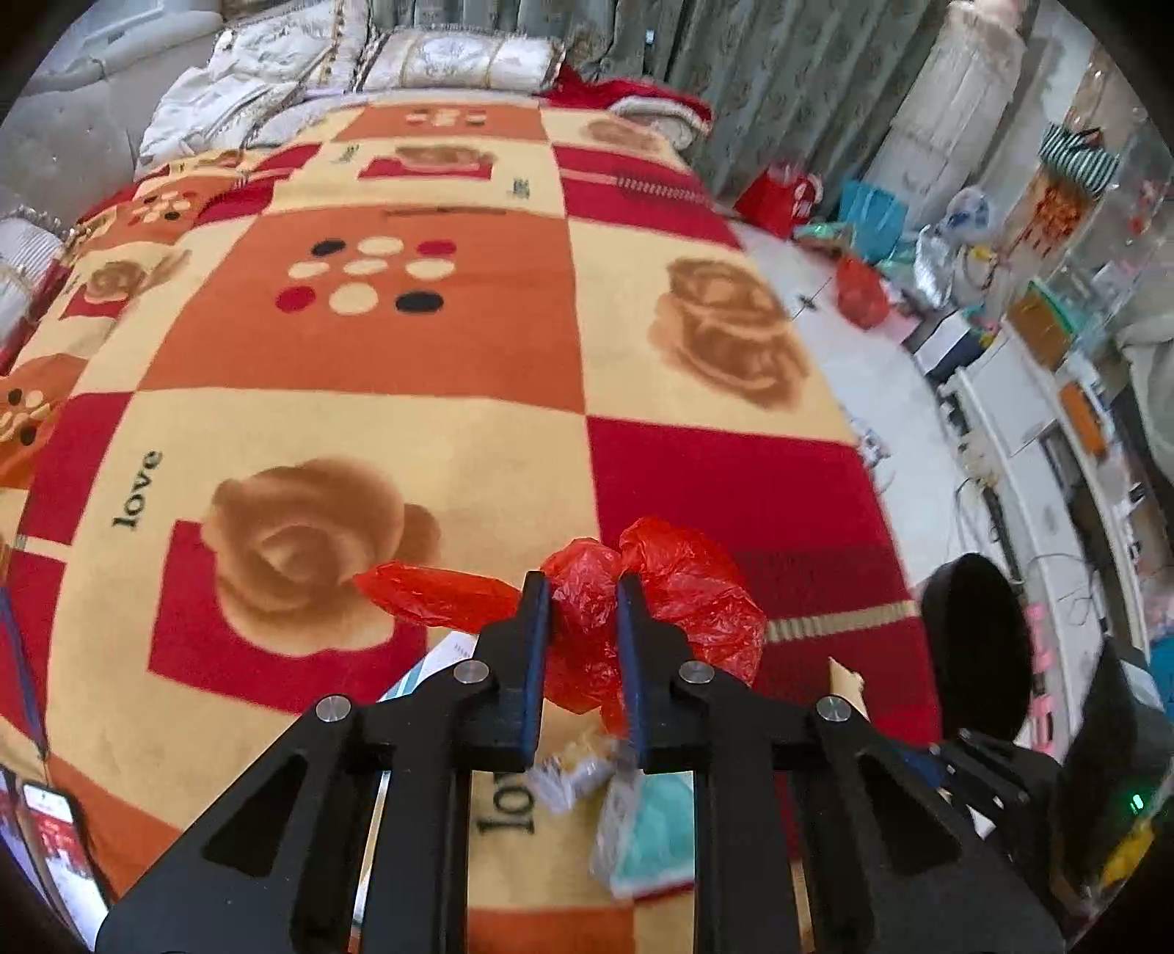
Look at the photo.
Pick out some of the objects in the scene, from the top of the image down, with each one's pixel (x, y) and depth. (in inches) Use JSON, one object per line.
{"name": "red bag", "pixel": [784, 197], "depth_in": 61.3}
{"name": "blue bag", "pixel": [877, 217], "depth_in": 56.5}
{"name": "red bag", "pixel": [862, 299], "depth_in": 55.1}
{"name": "red plastic bag", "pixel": [689, 582], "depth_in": 5.0}
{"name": "red bag", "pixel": [689, 583], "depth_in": 5.0}
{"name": "red plastic bag", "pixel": [467, 603], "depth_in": 5.3}
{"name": "red plastic bag", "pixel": [582, 674], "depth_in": 4.7}
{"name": "clear plastic wrapper", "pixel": [585, 765], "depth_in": 5.9}

